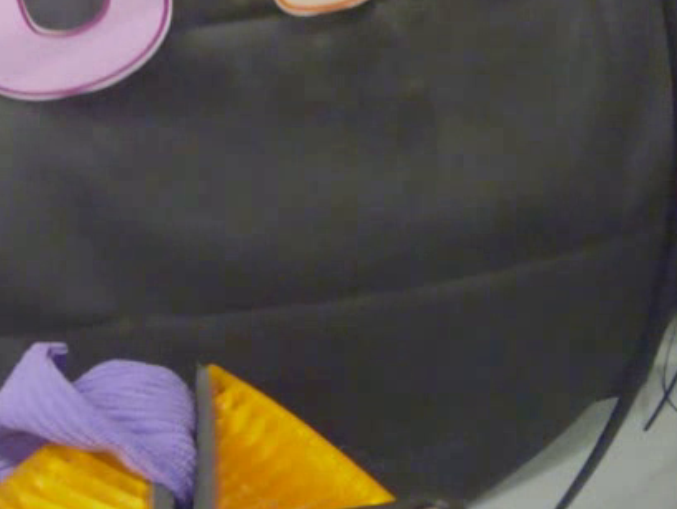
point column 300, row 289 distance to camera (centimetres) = 58
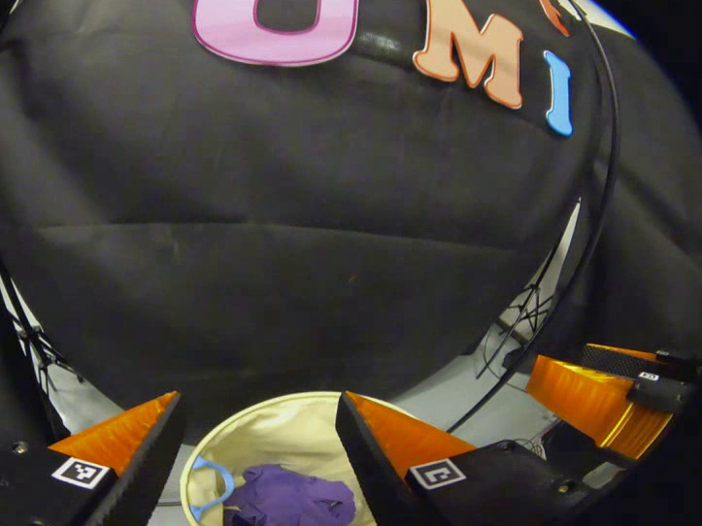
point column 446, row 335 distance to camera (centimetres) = 80
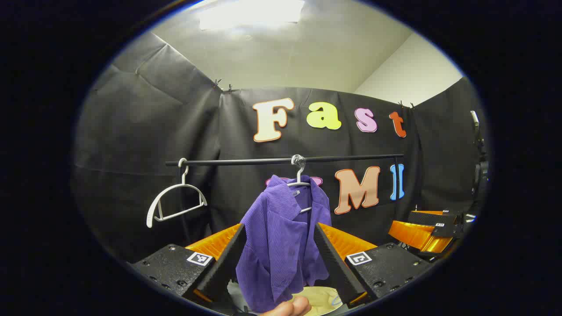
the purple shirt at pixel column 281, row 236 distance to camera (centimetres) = 25
